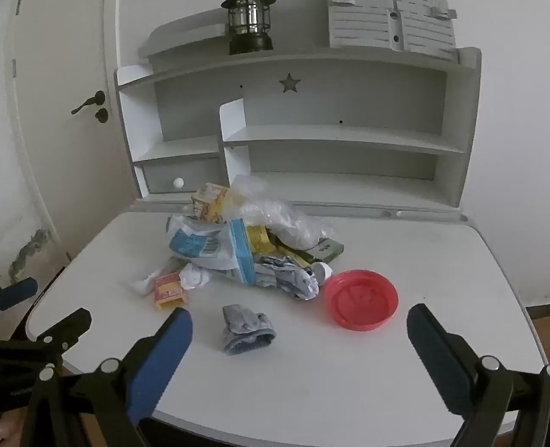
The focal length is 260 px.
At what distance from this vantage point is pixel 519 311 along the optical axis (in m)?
0.22

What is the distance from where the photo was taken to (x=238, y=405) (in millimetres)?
199

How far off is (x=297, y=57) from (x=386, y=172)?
0.34 m

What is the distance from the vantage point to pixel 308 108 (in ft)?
1.84

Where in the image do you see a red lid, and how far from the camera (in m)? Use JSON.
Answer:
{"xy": [362, 299], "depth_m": 0.288}

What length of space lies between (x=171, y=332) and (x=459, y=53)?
0.62 meters

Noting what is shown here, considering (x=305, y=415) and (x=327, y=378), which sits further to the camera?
(x=327, y=378)

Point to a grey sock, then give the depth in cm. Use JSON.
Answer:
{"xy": [247, 329], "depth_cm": 22.4}

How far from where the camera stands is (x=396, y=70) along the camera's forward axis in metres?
0.47

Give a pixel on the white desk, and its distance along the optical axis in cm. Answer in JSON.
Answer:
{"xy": [448, 265], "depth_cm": 32.1}

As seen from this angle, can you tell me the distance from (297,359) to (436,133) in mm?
574

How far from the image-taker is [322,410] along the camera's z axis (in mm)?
187

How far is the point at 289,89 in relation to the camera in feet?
1.79

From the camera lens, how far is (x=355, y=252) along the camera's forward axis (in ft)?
1.21

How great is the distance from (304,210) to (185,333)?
405 millimetres

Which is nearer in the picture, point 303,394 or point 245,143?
point 303,394

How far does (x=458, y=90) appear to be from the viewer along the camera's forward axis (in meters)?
0.39

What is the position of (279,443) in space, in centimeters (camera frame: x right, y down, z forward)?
(-0.1, 18.6, 16.4)

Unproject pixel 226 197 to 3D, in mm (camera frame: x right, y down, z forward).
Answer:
(-62, -34, 332)
